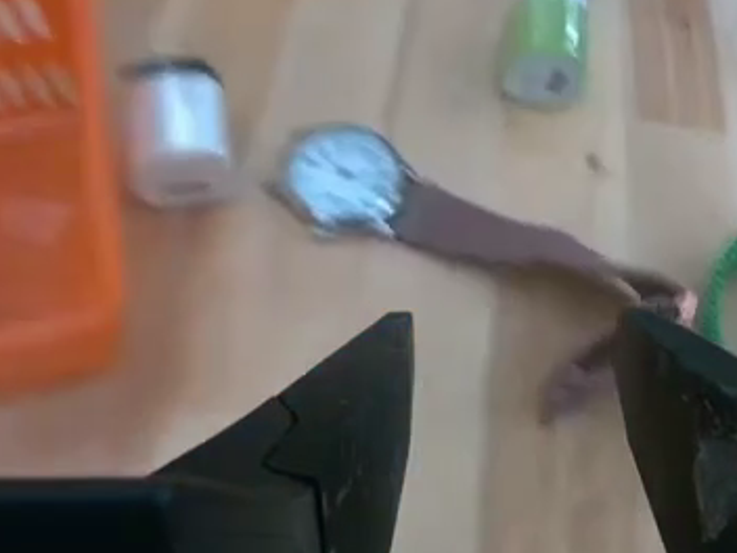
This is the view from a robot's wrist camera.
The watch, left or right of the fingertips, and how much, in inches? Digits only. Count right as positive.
-1.8
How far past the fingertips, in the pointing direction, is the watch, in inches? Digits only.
4.5
